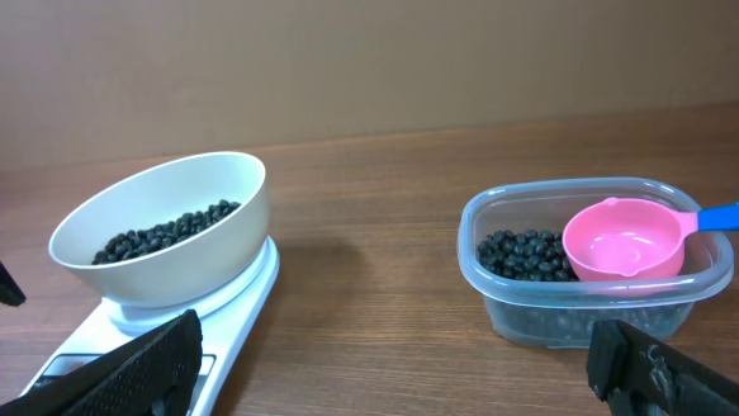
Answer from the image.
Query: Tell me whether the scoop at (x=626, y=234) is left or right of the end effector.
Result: right
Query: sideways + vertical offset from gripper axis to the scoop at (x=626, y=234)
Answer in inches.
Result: 6.4 inches to the right, 3.3 inches down
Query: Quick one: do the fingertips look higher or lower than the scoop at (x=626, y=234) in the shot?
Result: lower
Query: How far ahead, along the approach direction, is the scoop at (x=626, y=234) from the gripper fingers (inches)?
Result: about 7.3 inches
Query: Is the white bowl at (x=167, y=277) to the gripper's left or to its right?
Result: left
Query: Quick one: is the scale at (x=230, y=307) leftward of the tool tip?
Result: yes
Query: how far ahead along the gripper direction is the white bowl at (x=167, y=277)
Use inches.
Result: about 6.3 inches
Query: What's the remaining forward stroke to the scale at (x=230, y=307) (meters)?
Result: about 0.186 meters
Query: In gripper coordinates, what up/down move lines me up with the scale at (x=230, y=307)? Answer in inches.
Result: 6.1 inches down
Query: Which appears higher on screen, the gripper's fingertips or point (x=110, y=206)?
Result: point (x=110, y=206)
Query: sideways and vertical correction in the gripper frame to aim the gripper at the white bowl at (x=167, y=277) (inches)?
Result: 6.4 inches to the left, 4.1 inches down
